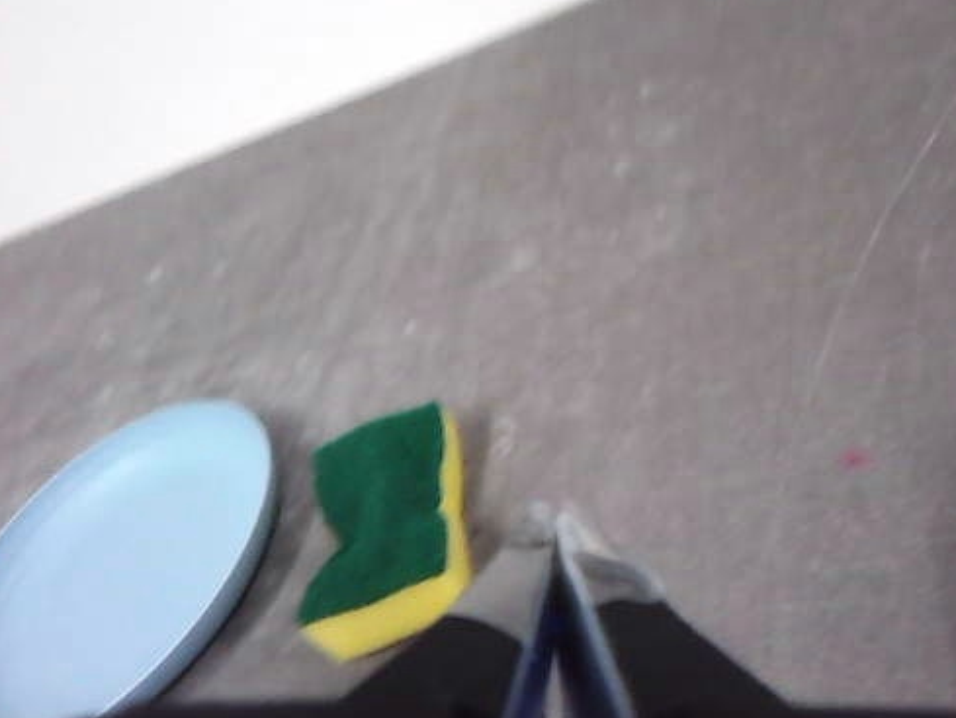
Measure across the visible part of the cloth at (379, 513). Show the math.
Physical size ≈ 9.9 cm
Endpoints: (373, 421), (388, 646)
Size in pixels = √((388 − 373)² + (646 − 421)²) = 225 px
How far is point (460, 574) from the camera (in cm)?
33.9
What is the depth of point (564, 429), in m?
0.397
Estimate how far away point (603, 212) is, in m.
0.501
